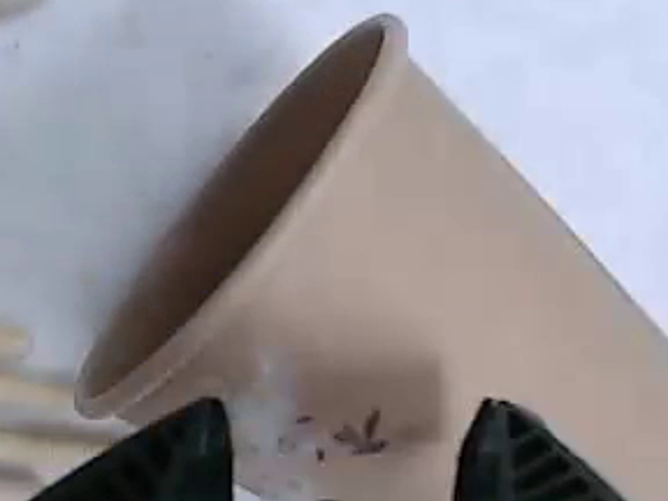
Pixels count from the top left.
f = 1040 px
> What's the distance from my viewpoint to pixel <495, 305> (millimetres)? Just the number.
144
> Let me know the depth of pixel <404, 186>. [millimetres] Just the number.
135
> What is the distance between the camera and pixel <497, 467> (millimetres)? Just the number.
116
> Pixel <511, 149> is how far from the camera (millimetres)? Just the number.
206
